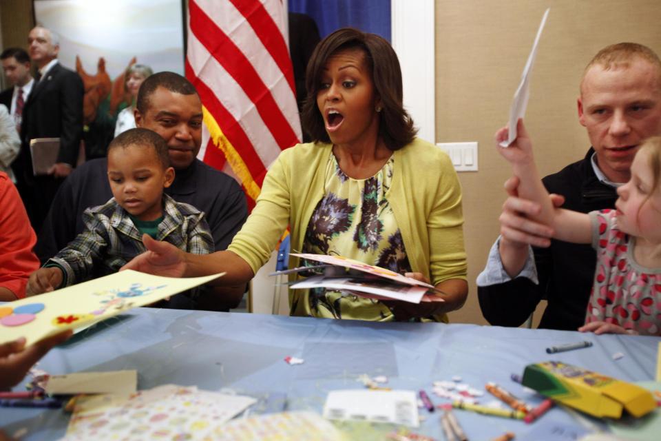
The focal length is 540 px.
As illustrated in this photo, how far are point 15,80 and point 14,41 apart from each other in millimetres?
502

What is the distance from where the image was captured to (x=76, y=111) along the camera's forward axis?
4.56 meters

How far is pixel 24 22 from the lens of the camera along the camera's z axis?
498cm

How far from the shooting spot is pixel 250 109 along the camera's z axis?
2758 millimetres

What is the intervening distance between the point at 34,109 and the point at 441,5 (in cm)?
363

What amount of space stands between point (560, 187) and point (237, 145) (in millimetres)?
1578

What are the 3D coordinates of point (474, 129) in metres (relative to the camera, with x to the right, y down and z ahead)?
(0.76, -0.48, 2.86)

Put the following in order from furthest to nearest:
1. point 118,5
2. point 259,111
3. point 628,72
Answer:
point 118,5, point 259,111, point 628,72

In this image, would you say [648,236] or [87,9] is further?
[87,9]

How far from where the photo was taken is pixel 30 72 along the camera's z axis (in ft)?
16.1

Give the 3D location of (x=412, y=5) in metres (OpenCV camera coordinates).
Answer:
(0.44, -1.14, 2.87)

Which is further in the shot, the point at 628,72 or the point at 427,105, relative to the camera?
the point at 427,105

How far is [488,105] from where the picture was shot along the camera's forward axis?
2.83m

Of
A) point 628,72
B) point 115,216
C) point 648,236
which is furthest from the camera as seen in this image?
point 115,216

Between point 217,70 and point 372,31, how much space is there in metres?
0.92

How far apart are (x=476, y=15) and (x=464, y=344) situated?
2149mm

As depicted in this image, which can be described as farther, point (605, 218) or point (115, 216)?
point (115, 216)

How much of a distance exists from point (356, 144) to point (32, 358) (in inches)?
50.7

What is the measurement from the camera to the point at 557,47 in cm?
276

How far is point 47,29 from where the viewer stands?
4730mm

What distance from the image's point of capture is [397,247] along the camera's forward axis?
1791 mm

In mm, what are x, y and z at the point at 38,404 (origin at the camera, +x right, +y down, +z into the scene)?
(-502, 315, 929)

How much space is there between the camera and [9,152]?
4.60 metres
